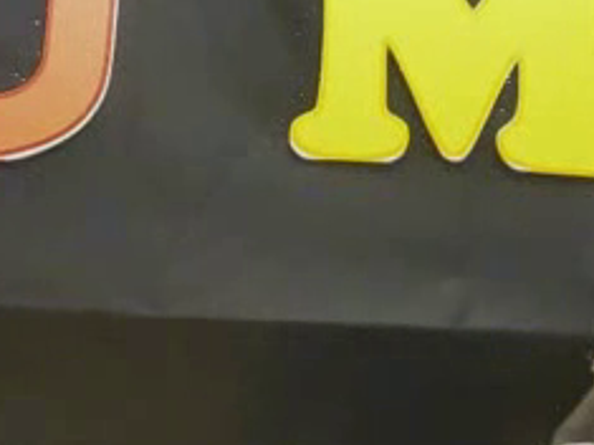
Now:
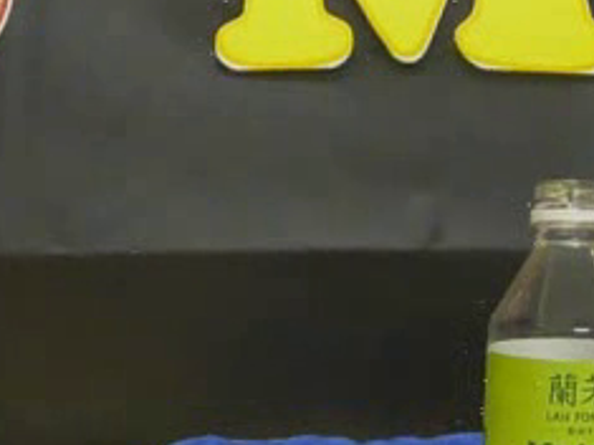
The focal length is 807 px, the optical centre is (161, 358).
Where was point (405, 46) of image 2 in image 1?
[453, 146]
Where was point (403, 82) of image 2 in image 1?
[447, 178]
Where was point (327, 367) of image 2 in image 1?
[361, 418]
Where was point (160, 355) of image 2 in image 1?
[225, 401]
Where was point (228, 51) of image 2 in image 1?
[300, 141]
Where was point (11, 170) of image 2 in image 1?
[105, 235]
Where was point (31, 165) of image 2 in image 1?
[124, 232]
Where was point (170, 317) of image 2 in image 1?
[236, 370]
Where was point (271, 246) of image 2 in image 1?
[325, 317]
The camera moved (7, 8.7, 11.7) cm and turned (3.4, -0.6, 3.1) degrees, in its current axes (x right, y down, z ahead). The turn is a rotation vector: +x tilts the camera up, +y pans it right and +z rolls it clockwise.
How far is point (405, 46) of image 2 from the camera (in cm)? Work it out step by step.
In image 1: (453, 146)
Lens distortion: too large to triangulate
Depth by eye ~ 58.2 cm
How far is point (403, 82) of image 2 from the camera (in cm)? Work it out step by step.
In image 1: (447, 178)
Lens distortion: too large to triangulate
Depth by eye ~ 58.5 cm
